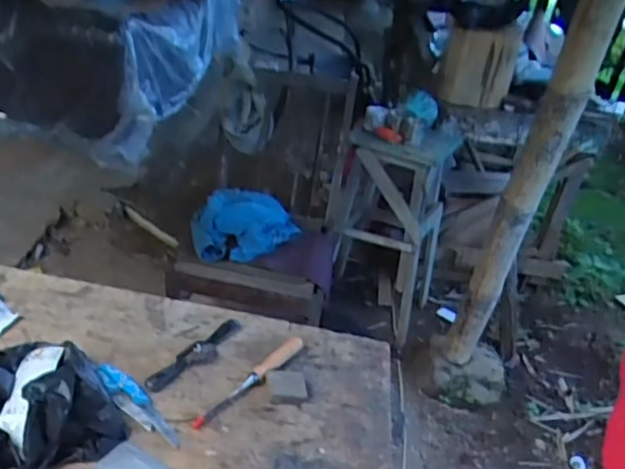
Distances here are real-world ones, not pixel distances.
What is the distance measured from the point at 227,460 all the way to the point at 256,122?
146.8 centimetres

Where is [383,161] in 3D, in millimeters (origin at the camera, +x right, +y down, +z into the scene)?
(251, -257, 2235)

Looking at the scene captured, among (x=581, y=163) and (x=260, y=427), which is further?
(x=581, y=163)

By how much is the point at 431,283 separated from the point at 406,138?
29.24 inches

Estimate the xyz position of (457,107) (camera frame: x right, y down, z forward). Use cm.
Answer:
(53.6, -46.8, 236.6)

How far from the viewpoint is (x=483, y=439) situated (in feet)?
6.654

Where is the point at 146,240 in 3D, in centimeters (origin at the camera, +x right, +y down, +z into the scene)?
(-77.9, 2.7, 276.2)

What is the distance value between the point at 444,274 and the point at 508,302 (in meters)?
0.287

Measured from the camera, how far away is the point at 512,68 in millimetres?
2510

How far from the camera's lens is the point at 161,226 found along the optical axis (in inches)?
111.78

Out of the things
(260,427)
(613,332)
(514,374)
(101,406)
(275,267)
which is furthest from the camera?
(613,332)

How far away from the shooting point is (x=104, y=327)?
37.87 inches

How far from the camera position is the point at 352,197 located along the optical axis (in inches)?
90.70

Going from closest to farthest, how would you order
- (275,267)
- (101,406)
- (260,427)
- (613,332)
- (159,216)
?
(101,406) → (260,427) → (275,267) → (613,332) → (159,216)

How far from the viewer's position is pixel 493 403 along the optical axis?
2123 mm

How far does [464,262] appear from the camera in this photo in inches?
105.20

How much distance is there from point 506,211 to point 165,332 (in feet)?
3.763

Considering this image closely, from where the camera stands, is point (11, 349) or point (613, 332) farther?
point (613, 332)

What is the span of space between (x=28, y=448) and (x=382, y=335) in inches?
71.96

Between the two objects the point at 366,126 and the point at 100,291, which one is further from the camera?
the point at 366,126

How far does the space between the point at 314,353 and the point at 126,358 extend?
12.07 inches

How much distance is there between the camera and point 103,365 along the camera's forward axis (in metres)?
0.851

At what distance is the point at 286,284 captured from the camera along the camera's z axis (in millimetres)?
1737
